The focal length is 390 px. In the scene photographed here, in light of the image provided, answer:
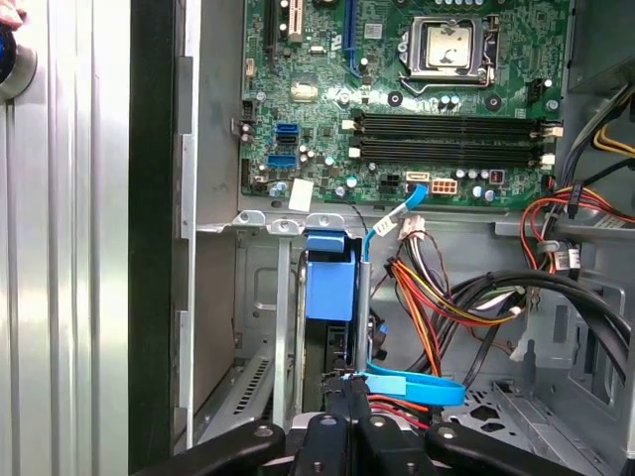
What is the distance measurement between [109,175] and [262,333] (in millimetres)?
197

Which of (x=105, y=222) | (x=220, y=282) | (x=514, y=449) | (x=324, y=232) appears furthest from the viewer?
(x=105, y=222)

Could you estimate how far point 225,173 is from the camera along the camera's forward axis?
0.974 feet

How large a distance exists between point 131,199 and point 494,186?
264 mm

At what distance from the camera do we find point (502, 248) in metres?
0.325

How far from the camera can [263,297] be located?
345mm

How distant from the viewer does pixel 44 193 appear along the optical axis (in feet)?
1.158

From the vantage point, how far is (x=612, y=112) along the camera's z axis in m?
0.286

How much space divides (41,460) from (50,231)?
221 mm

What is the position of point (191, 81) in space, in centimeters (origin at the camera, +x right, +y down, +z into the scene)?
(-5.4, -6.9, 16.8)

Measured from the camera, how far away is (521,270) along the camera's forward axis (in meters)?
0.262

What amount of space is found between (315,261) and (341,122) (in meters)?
0.172

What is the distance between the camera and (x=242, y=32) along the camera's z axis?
31.8 centimetres

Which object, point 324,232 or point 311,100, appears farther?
point 311,100

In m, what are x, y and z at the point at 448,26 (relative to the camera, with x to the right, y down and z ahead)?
(0.102, -0.168, 0.301)

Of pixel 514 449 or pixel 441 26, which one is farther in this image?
pixel 441 26

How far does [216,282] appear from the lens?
11.40 inches

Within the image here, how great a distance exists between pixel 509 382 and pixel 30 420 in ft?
1.456

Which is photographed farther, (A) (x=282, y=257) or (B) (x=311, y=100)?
(B) (x=311, y=100)

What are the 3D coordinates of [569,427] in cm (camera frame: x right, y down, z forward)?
(17.8, 13.1, 27.5)

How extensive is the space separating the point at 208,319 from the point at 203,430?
0.074 meters

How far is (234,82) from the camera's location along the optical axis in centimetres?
30.4

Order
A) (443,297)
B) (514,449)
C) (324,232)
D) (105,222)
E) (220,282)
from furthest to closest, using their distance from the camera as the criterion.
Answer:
(105,222) > (220,282) > (443,297) > (324,232) > (514,449)
